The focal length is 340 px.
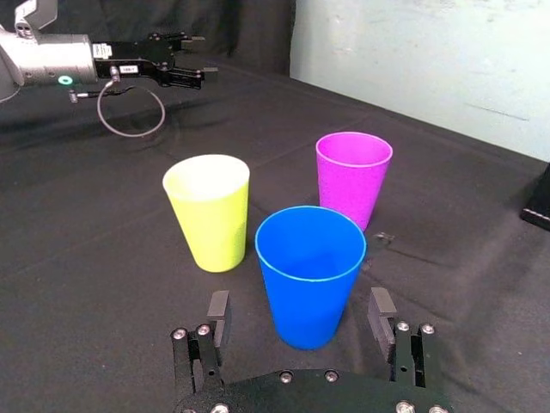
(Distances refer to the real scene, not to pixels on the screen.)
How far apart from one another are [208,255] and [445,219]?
0.767ft

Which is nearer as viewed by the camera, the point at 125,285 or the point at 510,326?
the point at 510,326

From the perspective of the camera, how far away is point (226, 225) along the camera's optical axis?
9.84 inches

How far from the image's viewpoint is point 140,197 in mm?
372

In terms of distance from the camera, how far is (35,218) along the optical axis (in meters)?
0.342

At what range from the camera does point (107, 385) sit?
0.686 ft

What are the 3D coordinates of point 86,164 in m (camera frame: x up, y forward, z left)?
(0.060, 0.431, 0.246)

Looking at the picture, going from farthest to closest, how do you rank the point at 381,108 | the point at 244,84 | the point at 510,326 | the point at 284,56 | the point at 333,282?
the point at 284,56 → the point at 244,84 → the point at 381,108 → the point at 510,326 → the point at 333,282

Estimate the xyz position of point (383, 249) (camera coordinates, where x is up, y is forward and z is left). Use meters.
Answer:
(-0.033, 0.303, -0.094)

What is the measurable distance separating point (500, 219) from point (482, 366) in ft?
0.576

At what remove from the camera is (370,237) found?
31.5cm

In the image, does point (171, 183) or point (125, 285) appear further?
point (125, 285)

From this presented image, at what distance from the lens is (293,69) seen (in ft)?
3.597

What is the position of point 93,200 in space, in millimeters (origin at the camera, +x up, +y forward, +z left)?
(13, 368, 202)

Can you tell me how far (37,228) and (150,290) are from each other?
15.6 cm

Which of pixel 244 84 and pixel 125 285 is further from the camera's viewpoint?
pixel 244 84

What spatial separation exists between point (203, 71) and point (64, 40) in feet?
0.524

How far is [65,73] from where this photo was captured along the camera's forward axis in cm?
39.7

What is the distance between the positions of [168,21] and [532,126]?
83.0cm

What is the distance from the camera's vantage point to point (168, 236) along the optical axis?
0.320 metres

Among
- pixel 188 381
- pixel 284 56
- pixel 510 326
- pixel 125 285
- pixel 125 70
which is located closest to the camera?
pixel 188 381

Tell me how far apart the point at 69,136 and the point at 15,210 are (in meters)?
0.185

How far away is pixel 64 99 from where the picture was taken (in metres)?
0.622
